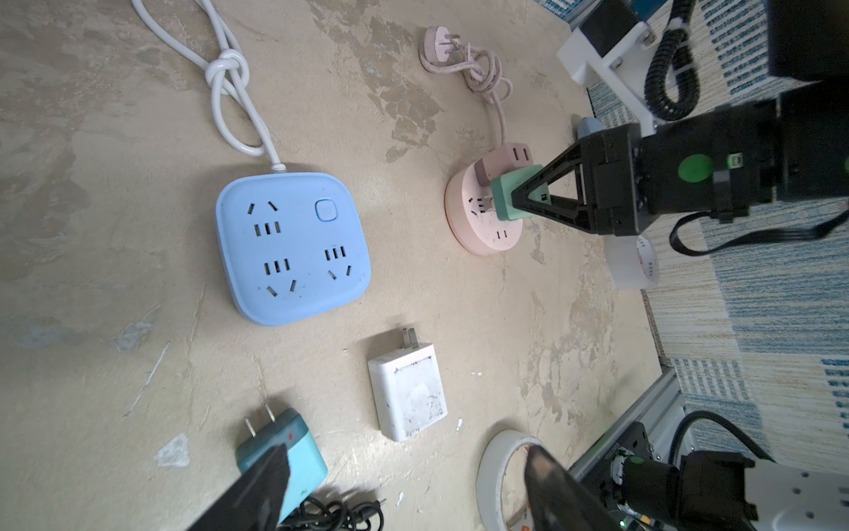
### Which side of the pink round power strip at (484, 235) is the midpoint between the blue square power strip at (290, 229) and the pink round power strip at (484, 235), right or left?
left

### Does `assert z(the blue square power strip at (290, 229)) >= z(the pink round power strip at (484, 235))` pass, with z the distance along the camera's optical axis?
no

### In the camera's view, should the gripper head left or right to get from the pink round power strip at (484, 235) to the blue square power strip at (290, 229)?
left

